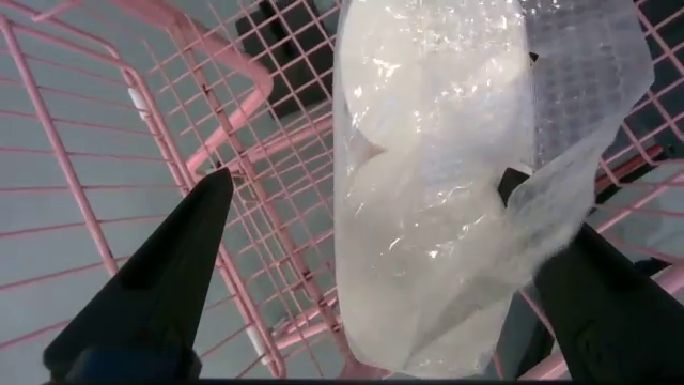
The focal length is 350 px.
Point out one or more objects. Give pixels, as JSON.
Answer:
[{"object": "pack", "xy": [429, 214]}]

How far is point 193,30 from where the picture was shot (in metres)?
0.36
